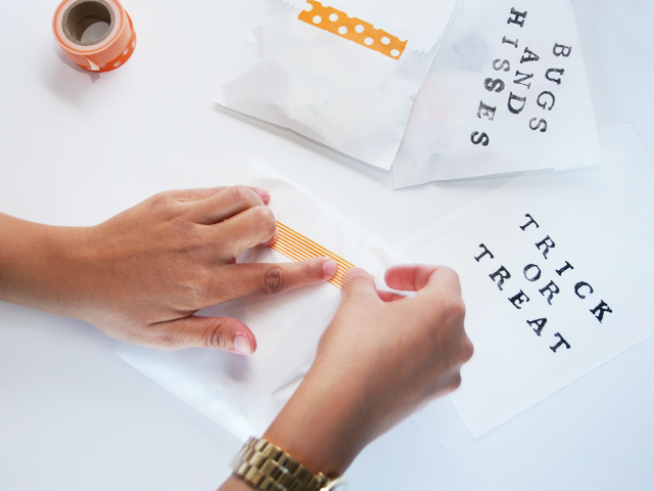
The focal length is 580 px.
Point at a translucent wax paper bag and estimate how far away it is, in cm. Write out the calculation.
Pixel: (269, 320)
Edges: (201, 412), (342, 216)
Size in pixels = sqrt((342 - 201)^2 + (412 - 216)^2) = 241 px
Real size: about 15.5 cm
Depth = focal length * real size / size in pixels = 580 * 15.5 / 241 = 37.3 cm
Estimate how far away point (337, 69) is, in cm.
41.5
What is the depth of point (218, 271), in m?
0.356
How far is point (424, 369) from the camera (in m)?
0.321
